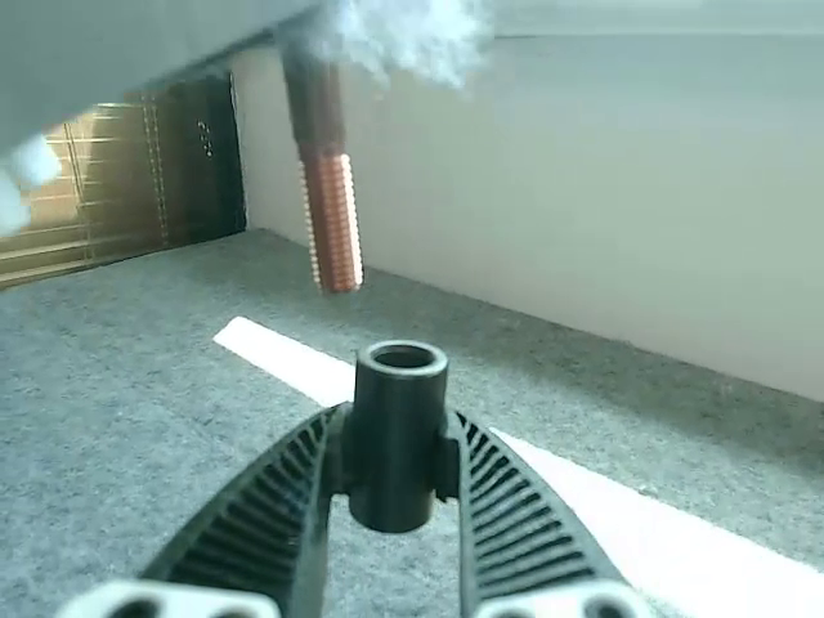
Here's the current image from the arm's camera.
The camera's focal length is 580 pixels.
Ignore everything else; how wide is the black sleeve in centimetres? Leave out the unit. 1.9
What size is the black sleeve along its longest edge in centimetres? Leave out the unit. 3.9
